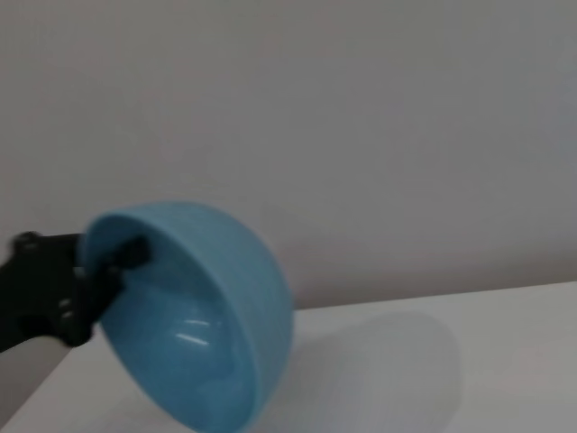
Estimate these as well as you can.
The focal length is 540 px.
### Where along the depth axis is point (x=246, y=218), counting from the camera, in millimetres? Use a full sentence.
From where the picture was taken, point (x=246, y=218) is about 584 millimetres away.

